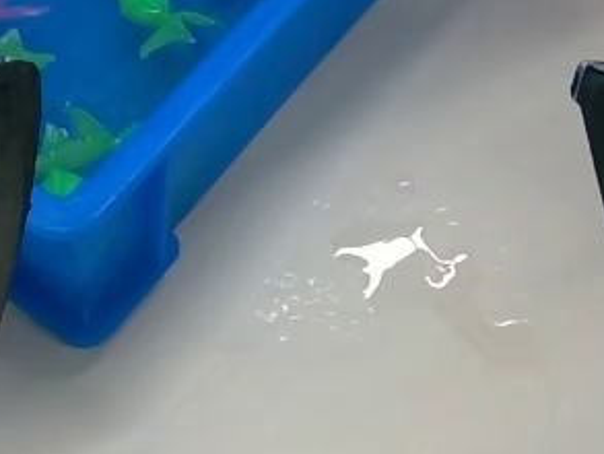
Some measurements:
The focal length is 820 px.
Say the depth of the spot at pixel (157, 417). Measure in centimetres. Answer in JSON.
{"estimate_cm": 24.7}
Say the depth of the spot at pixel (431, 250). Measure in centimetres. Answer in JSON.
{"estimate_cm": 29.0}
Say the depth of the spot at pixel (378, 302). Measure in centimetres. Answer in JSON.
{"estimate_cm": 27.7}
Say the depth of the spot at pixel (450, 419). Measure in centimetres. Answer in JSON.
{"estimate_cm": 26.3}
Say the depth of the spot at pixel (411, 120). Measure in centimetres. Answer in JSON.
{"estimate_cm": 31.6}
Say the depth of the spot at pixel (11, 186). Measure in centimetres. Answer in JSON.
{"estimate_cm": 8.6}
For this image, is the spot at pixel (456, 362) less than 10 centimetres away from the camera? Answer in JSON.
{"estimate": false}
